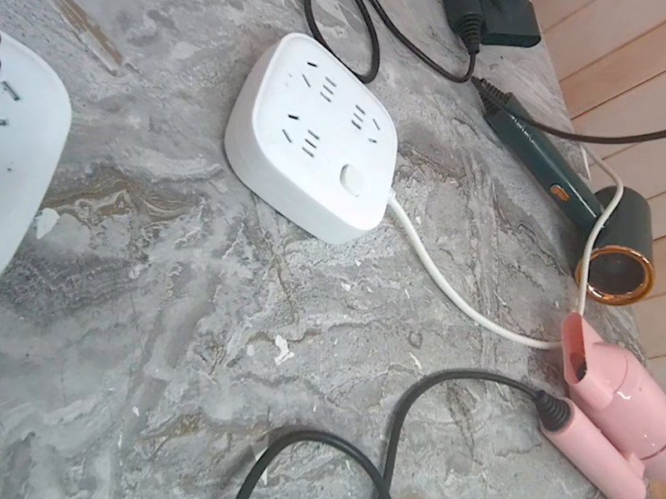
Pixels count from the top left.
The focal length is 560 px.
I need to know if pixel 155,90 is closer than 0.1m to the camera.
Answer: no
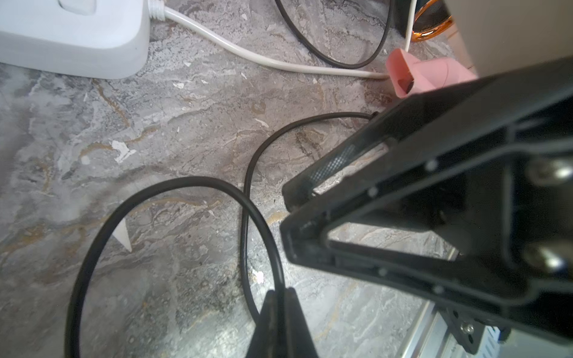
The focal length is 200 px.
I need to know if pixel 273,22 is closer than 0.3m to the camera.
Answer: yes
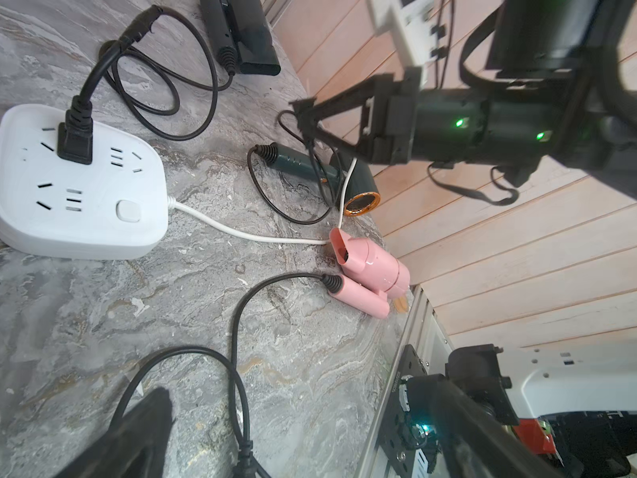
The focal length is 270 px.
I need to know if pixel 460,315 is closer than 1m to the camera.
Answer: yes
